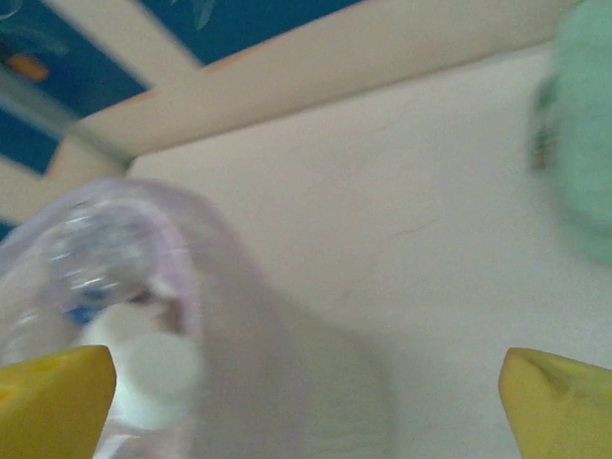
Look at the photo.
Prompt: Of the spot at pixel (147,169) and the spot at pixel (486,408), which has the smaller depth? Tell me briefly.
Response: the spot at pixel (486,408)

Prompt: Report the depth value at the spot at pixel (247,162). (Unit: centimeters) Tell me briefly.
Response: The camera is 68.0 centimeters from the spot at pixel (247,162).

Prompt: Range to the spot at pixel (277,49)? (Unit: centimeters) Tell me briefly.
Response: Approximately 57.9 centimeters.

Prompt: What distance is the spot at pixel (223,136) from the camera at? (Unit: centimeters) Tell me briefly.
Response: Depth: 75.1 centimeters.

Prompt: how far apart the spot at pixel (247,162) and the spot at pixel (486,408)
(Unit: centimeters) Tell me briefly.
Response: Close to 50.3 centimeters.

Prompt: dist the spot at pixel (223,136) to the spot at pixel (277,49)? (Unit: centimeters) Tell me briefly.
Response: They're about 22.7 centimeters apart.

